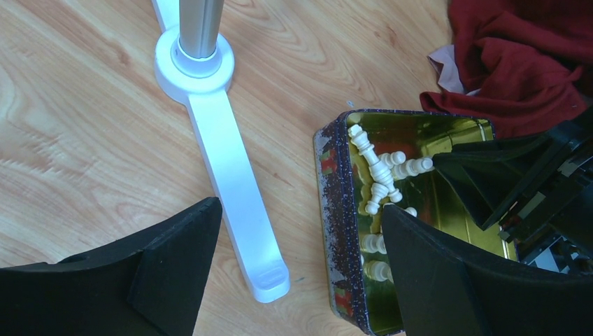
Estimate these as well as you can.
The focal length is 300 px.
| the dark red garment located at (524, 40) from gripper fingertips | 32 cm. |
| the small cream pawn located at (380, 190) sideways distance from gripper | 7 cm right. |
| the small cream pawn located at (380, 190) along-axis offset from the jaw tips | 8 cm. |
